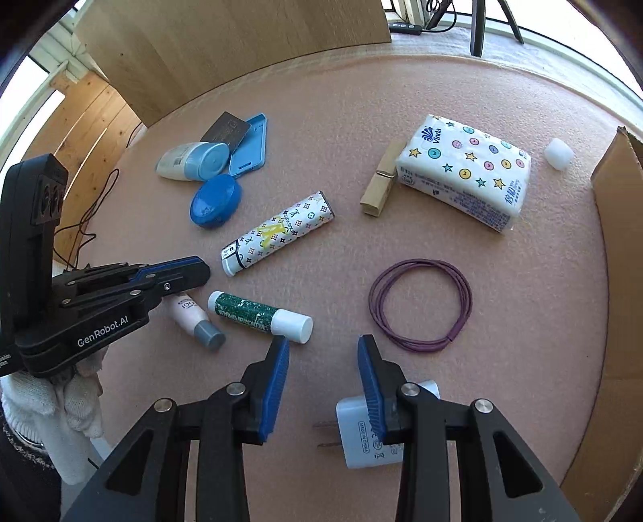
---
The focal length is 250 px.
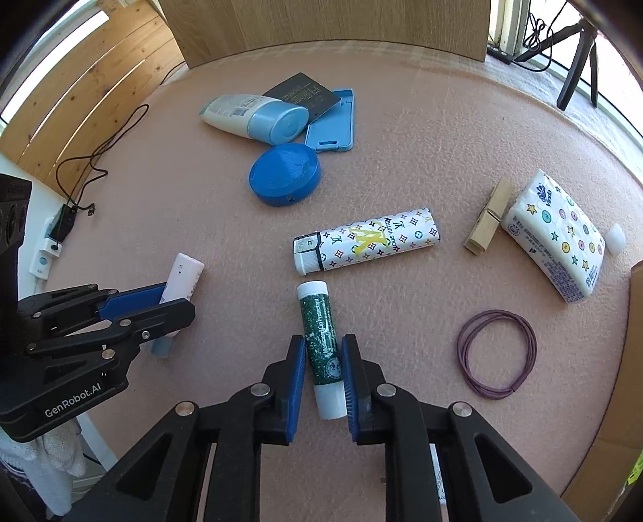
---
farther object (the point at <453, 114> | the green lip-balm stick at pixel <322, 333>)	the point at <453, 114>
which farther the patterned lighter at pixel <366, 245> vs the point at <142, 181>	the point at <142, 181>
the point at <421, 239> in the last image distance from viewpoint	0.12 m
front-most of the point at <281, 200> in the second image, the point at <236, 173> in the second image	the point at <281, 200> in the second image
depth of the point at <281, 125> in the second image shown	0.15 m
